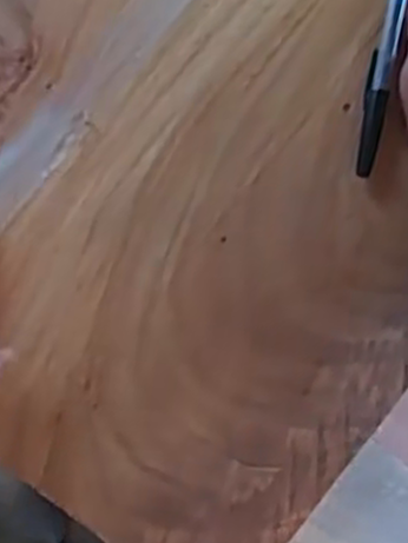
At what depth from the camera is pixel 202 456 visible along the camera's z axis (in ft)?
1.418

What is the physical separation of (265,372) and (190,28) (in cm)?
16.7

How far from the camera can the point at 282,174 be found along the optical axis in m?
0.441

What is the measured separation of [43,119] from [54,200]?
0.038 metres

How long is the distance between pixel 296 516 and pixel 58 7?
10.50 inches

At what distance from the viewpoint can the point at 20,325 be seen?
42.1 cm

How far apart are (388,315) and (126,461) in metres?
0.144

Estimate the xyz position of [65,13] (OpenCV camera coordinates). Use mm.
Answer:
(-65, -120, 430)

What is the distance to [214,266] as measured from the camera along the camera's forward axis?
437 millimetres

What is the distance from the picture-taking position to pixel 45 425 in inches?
16.62

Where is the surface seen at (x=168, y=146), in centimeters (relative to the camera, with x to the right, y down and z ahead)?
(-1.7, -5.9, 43.7)

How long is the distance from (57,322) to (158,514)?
0.335 ft

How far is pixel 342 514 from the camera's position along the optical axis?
45.5cm

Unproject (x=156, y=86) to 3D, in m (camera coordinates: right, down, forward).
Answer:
(-0.023, -0.087, 0.436)

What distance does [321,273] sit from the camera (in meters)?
0.443

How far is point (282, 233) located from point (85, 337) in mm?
106

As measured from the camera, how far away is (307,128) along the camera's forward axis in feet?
1.457

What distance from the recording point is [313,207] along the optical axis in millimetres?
443
